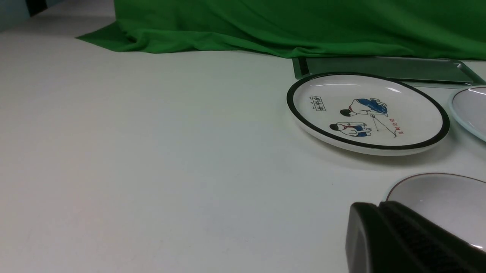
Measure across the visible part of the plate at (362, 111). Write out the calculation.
Real span ≈ 18.4 cm
Edges: (287, 98), (448, 130)
Span in pixels = √((448 - 287)² + (130 - 98)²) = 164 px
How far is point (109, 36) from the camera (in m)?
0.638
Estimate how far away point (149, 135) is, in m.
0.398
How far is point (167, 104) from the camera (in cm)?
45.6
